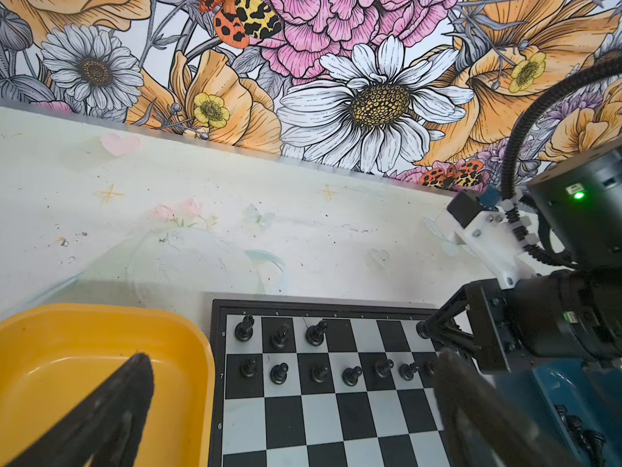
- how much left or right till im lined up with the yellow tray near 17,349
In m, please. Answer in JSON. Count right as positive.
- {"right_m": -0.207}
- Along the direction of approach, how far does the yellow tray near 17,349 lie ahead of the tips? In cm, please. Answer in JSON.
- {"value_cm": 9.6}
